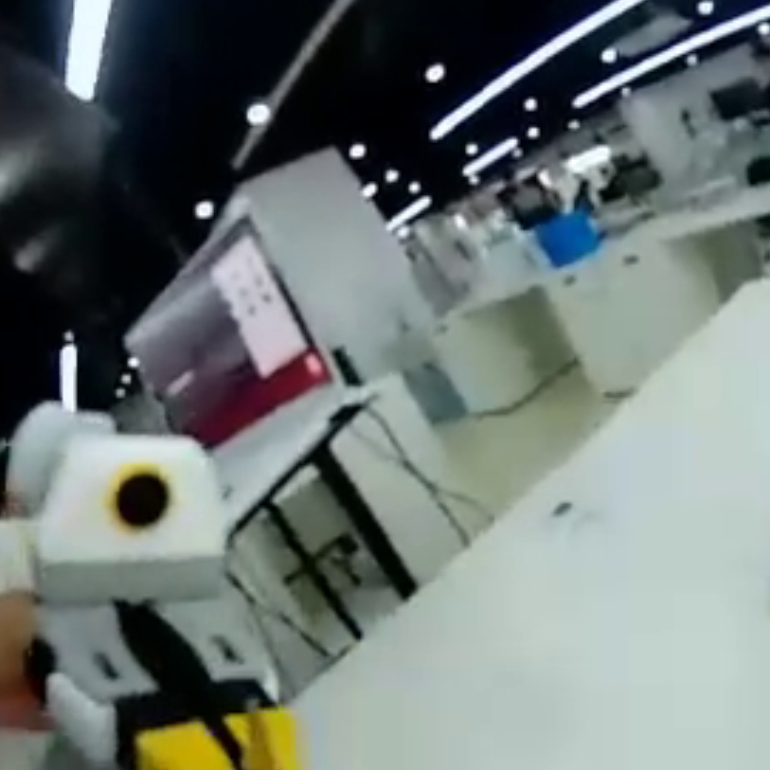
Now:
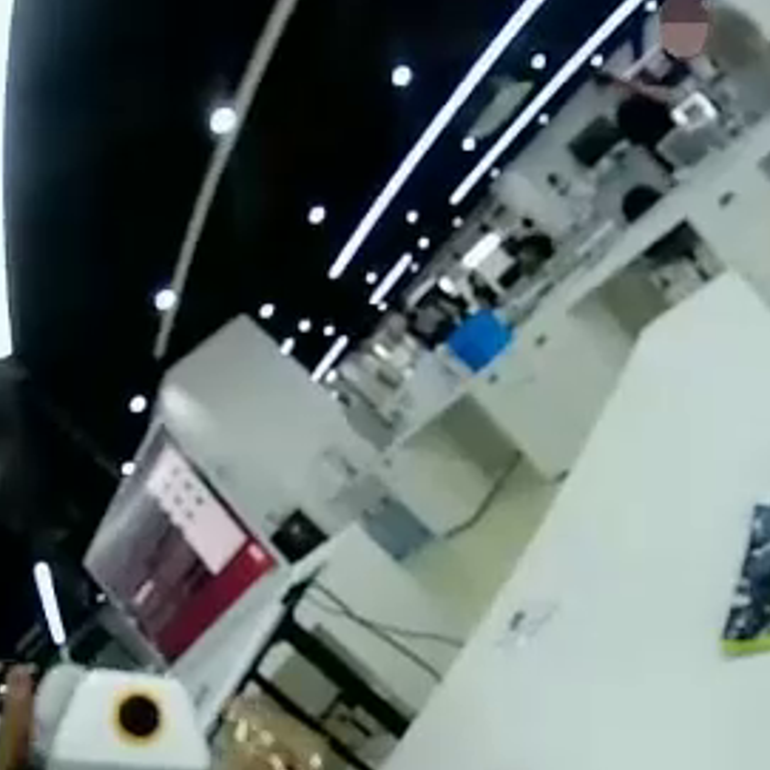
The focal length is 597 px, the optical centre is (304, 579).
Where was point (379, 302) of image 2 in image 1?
[471, 175]
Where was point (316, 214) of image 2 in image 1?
[435, 72]
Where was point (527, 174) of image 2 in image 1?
[657, 104]
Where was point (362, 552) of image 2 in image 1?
[403, 403]
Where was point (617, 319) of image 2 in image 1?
[711, 269]
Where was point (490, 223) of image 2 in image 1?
[605, 136]
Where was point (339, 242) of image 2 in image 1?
[449, 106]
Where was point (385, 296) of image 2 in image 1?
[478, 172]
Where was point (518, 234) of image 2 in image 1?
[631, 156]
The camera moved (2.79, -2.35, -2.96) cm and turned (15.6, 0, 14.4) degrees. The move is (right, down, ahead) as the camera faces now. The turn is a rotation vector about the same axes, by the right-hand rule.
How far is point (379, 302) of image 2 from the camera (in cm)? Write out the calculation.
In image 1: (471, 175)
Lens distortion: too large to triangulate
Depth: about 541.0 cm
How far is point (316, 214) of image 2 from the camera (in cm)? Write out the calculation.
In image 1: (435, 72)
Lens distortion: too large to triangulate
Depth: about 456.8 cm
